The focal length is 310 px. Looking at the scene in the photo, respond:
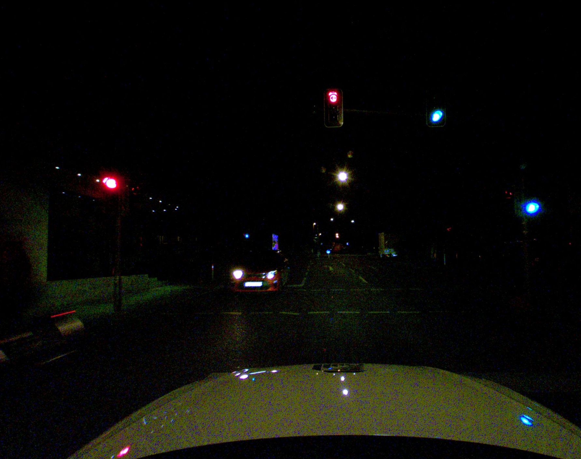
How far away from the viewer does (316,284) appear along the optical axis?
1302 cm

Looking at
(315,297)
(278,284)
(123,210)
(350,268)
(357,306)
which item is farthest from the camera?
(350,268)

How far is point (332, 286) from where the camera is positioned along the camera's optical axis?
12001mm

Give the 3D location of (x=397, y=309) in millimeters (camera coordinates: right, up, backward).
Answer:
(2571, -1889, -7208)

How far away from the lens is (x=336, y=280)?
47.3 ft

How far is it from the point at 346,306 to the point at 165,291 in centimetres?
649

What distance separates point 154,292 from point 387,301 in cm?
756

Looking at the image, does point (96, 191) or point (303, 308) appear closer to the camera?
point (303, 308)

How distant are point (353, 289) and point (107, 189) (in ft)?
26.6

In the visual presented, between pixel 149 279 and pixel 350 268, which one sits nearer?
pixel 149 279

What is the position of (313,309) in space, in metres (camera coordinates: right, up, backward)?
(0.57, -1.91, -7.53)

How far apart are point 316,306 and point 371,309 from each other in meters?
1.39

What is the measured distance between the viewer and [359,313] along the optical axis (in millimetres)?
7004

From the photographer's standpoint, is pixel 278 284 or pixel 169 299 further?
pixel 278 284

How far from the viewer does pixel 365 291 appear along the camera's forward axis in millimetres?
10234

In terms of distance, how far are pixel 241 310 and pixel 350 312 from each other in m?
2.70

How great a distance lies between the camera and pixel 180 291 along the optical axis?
1143 centimetres

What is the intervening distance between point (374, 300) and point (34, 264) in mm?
7186

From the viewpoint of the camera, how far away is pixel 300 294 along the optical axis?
10278 millimetres

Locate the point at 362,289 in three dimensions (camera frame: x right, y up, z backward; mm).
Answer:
(2602, -2119, -11084)

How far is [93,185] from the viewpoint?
902cm

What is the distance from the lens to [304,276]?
16.3 m

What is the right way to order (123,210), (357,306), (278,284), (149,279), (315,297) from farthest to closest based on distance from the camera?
(149,279) → (278,284) → (315,297) → (123,210) → (357,306)
